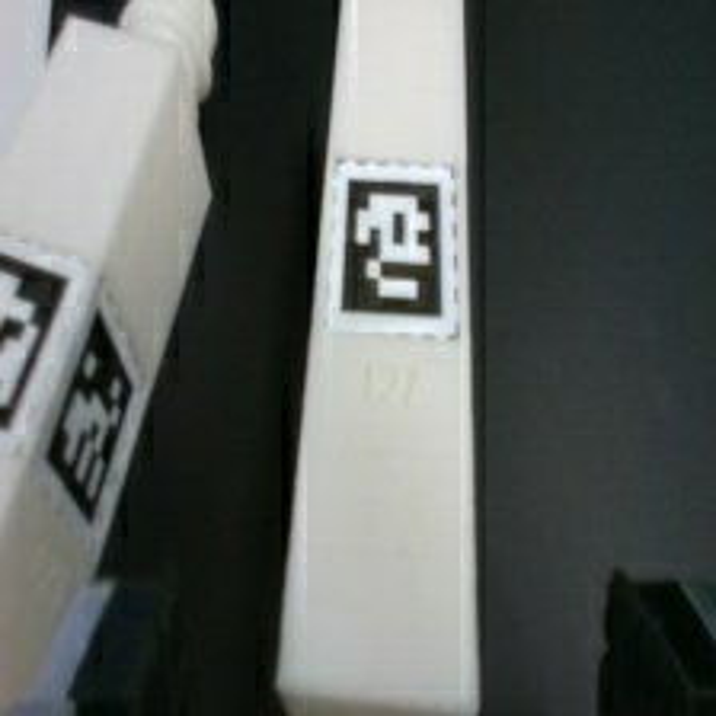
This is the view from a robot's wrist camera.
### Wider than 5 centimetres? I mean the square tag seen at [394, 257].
no

